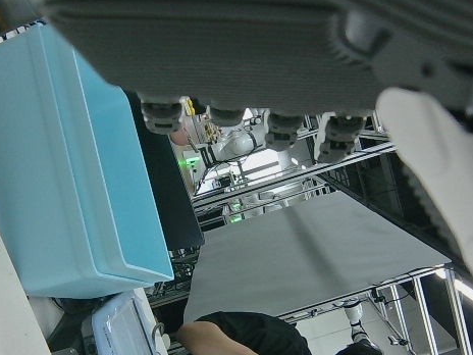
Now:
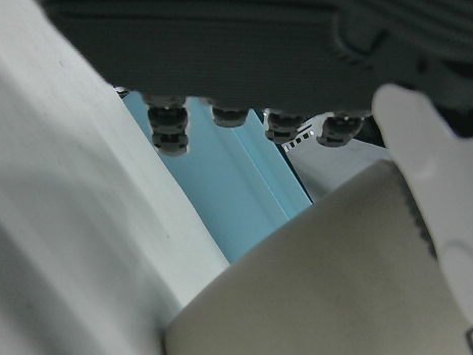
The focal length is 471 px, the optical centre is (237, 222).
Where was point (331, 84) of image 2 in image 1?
on the gripper
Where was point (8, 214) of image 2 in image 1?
out of view
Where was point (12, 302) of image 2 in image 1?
out of view
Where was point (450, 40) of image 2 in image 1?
on the gripper
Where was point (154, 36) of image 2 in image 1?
on the gripper
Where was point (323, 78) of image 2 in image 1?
on the gripper
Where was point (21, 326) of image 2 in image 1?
out of view
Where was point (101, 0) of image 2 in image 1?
on the gripper
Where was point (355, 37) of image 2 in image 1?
on the gripper
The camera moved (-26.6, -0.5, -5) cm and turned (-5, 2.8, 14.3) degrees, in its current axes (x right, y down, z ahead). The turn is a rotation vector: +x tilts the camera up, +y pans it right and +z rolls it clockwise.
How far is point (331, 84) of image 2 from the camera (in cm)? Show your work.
Match in image 1: it moves with the camera, so can't triangulate
Depth by eye ≈ 8.7 cm
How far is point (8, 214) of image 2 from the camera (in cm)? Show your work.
Match in image 1: out of view, so can't triangulate
Depth by eye ≈ 12.3 cm
